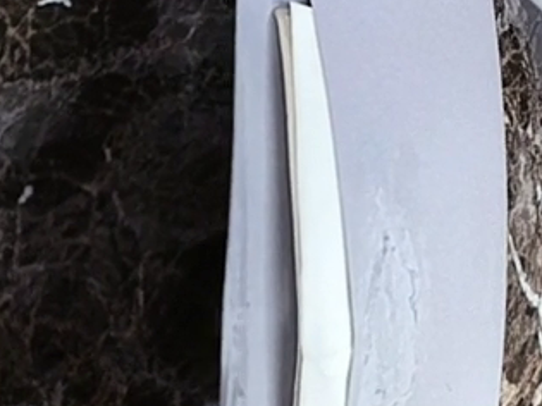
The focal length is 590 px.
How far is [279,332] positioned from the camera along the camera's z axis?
128mm

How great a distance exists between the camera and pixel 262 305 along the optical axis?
0.412ft

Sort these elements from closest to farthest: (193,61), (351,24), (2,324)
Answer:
(2,324), (193,61), (351,24)

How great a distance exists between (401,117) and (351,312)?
0.177ft

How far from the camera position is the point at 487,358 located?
0.19 meters

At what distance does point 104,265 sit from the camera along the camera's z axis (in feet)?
0.34

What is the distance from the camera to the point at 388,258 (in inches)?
6.05

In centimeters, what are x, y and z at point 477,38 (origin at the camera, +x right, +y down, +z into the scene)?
(7.1, -5.5, 18.7)

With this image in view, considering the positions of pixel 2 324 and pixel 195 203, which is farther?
pixel 195 203

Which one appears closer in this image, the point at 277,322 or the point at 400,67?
the point at 277,322

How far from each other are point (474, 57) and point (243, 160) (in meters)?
0.10

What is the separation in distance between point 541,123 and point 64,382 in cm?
20.1

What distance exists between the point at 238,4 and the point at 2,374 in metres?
0.09

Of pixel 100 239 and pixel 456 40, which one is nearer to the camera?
pixel 100 239

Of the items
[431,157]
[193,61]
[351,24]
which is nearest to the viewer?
[193,61]

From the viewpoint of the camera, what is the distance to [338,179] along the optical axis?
14.0cm

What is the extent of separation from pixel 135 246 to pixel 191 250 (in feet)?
0.04

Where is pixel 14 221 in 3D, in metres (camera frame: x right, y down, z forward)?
(-0.043, 0.003, 0.093)

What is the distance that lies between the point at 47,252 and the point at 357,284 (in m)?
0.08

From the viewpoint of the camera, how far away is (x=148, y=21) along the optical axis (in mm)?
109

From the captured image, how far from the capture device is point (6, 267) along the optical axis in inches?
3.62

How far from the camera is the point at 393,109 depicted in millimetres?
155

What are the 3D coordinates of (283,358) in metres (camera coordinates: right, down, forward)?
(0.003, 0.035, 0.129)
